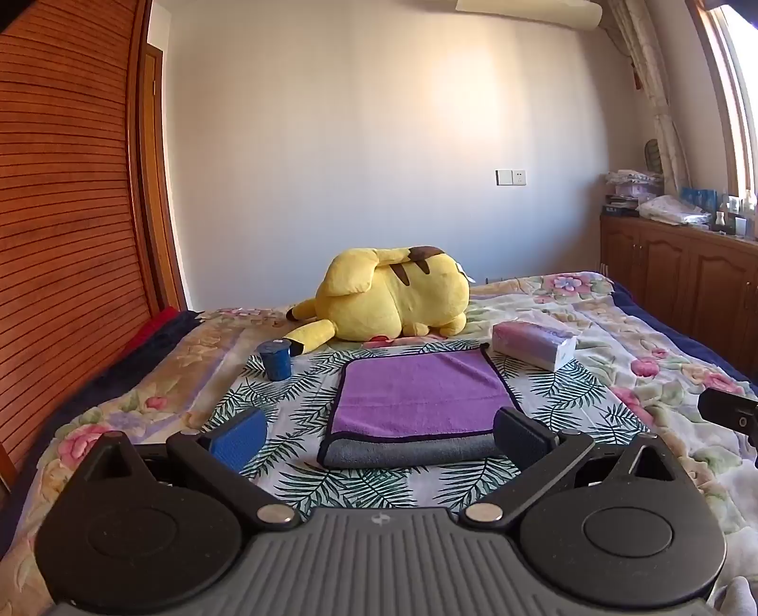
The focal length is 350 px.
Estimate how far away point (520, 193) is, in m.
1.688
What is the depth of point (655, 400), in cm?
46.0
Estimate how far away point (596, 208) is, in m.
1.684
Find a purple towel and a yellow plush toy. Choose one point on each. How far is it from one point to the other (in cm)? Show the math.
Purple towel: pixel (422, 409), depth: about 51.5 cm
Yellow plush toy: pixel (396, 292), depth: about 83.5 cm
Offset across the image: about 20.8 cm
Depth offset = 83.5 - 51.5 = 32.0 cm
Total distance = sqrt(offset across the image^2 + depth offset^2) = sqrt(20.8^2 + 32.0^2) = 38.2 cm
